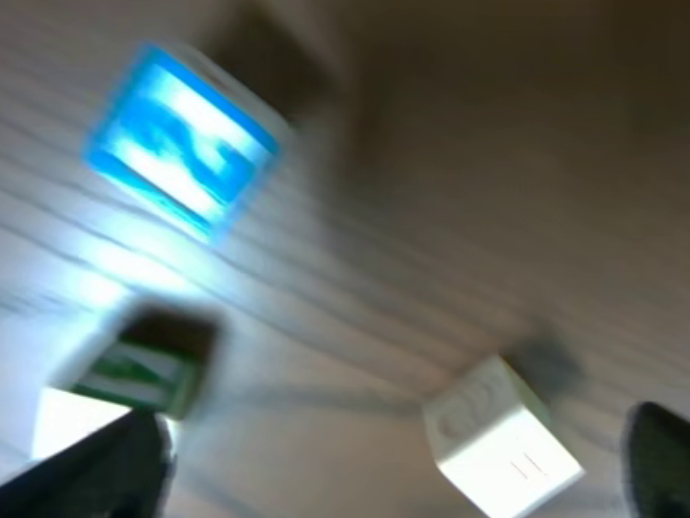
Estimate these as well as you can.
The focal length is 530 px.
- Which side of the green-edged block near column 115, row 394 is the midpoint between the white block near column 505, row 435 and the green-edged block near column 115, row 394, right or left?
- right
- Would the white block near column 505, row 435 sit on the left once the photo is rotated through 180 degrees?
- yes
- The green-edged block near column 115, row 394 would vanish from the frame earliest under a pan in which direction, left or right?
- right
